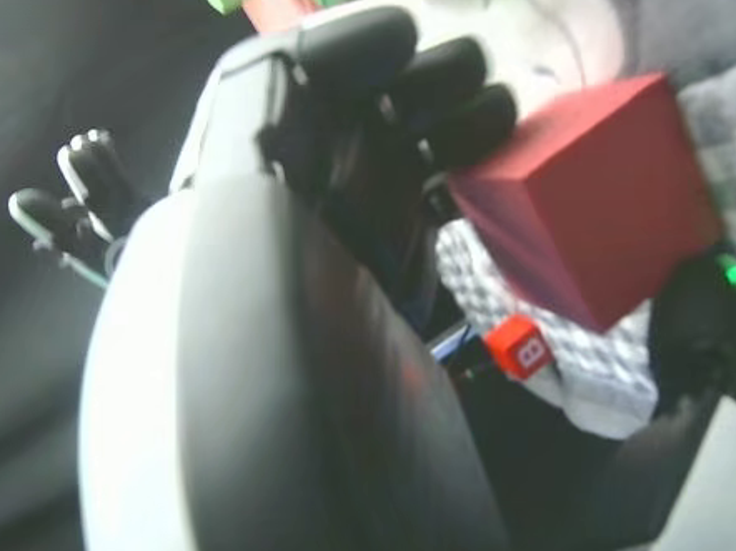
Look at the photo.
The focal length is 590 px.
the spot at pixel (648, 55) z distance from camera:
12 centimetres
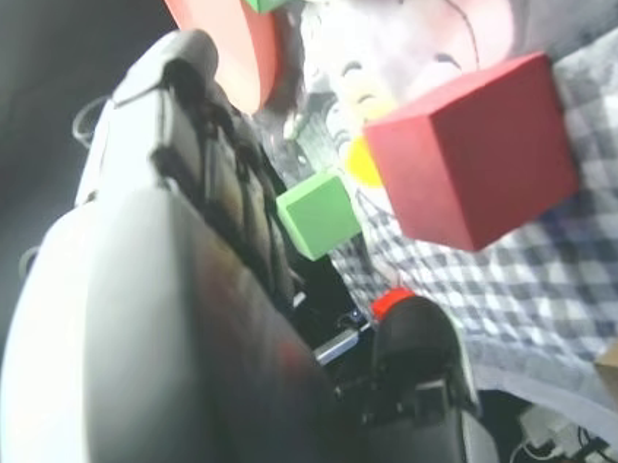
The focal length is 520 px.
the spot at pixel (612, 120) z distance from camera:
14 centimetres
